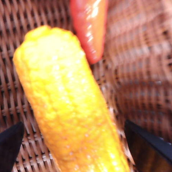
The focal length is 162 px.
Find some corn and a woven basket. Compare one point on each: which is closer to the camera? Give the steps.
Corn: pixel (68, 108), depth ≈ 9.1 cm
Woven basket: pixel (136, 72), depth ≈ 11.6 cm
Depths: 9.1 < 11.6
Closer: corn
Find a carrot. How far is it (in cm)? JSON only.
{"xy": [90, 25], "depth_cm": 11.4}
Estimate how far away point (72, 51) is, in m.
0.092
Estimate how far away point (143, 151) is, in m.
0.093
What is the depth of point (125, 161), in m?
0.107
